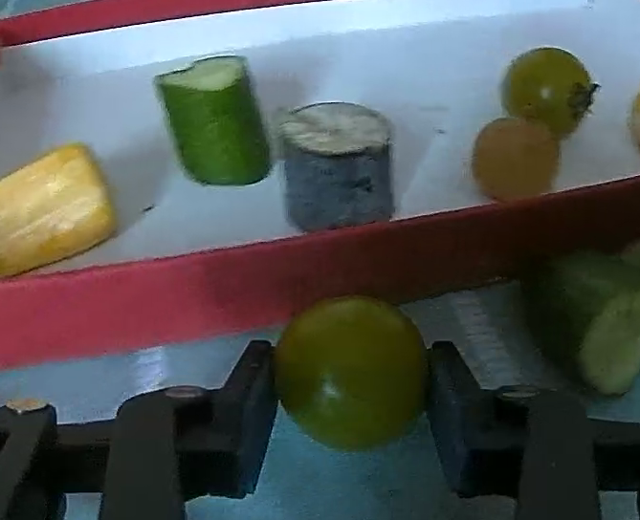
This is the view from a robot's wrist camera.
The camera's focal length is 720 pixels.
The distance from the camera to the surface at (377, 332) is 13.8 centimeters.
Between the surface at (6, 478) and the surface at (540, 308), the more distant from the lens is the surface at (540, 308).
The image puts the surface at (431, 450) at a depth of 16.5 centimeters.
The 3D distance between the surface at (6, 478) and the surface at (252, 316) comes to 11.5 centimeters.
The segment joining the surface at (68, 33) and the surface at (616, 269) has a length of 25.9 centimeters.
